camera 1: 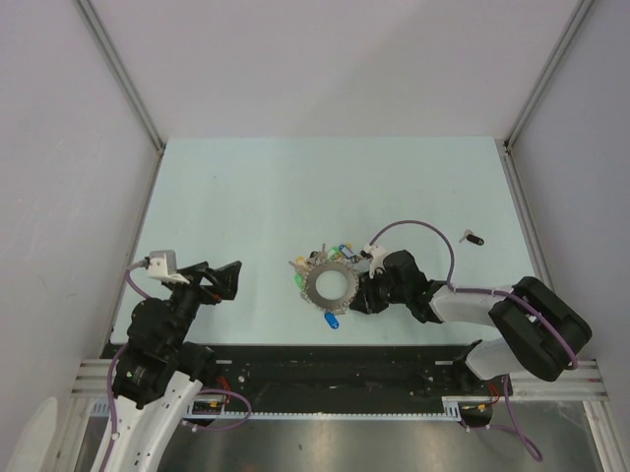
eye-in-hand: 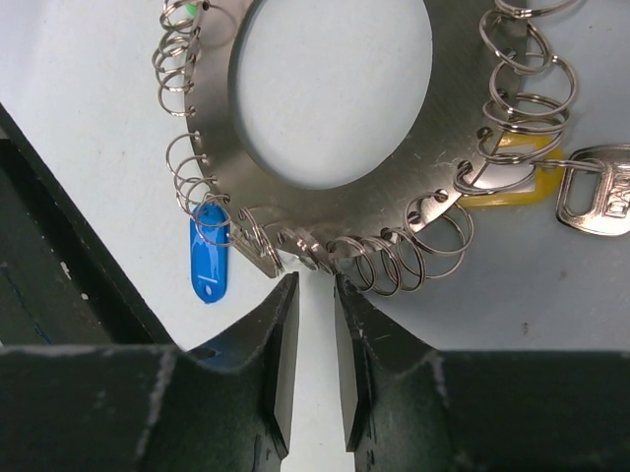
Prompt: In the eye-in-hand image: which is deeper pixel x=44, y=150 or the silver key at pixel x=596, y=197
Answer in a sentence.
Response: Looking at pixel x=44, y=150 and the silver key at pixel x=596, y=197, the one further back is pixel x=44, y=150.

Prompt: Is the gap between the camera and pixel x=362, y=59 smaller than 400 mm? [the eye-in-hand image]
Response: yes

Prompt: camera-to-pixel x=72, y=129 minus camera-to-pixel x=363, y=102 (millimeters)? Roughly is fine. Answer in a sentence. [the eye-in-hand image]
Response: From the camera, pixel x=72, y=129 is more distant than pixel x=363, y=102 by 98 mm.

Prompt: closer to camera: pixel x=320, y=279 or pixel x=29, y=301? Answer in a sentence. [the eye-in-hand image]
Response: When pixel x=320, y=279 and pixel x=29, y=301 are compared by distance to the camera, the closer is pixel x=320, y=279.

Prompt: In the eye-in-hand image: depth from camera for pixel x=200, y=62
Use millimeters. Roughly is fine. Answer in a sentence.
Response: The camera sees pixel x=200, y=62 at a depth of 180 mm.

